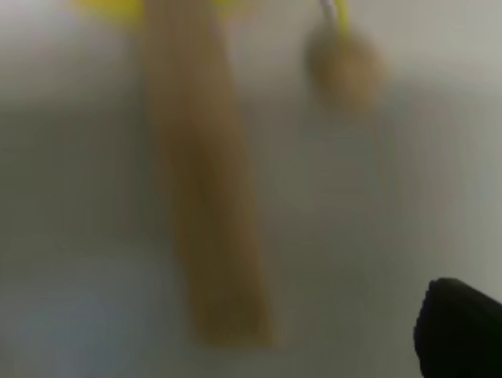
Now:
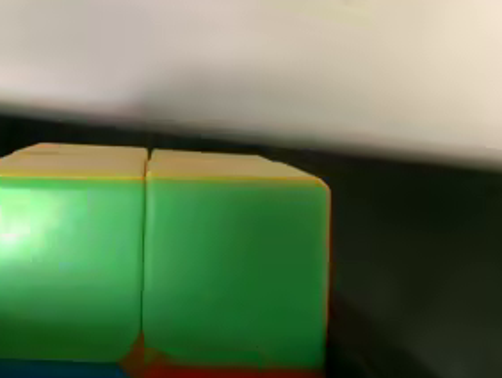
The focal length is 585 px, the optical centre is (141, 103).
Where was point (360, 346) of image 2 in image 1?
on the gripper
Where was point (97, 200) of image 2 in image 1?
out of view
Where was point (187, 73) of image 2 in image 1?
out of view
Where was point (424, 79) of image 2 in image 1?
out of view
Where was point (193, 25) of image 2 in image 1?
out of view
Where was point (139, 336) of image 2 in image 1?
moved
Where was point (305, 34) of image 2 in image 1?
out of view
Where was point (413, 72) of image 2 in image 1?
out of view
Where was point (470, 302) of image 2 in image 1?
out of view
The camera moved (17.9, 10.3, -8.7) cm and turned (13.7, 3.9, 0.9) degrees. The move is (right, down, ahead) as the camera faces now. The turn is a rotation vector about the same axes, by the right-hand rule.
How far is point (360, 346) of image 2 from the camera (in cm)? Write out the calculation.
Match in image 1: it moves with the camera, so can't triangulate
Estimated depth: about 7.2 cm
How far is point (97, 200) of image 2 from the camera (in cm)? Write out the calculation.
Match in image 1: out of view, so can't triangulate
Estimated depth: about 7.4 cm
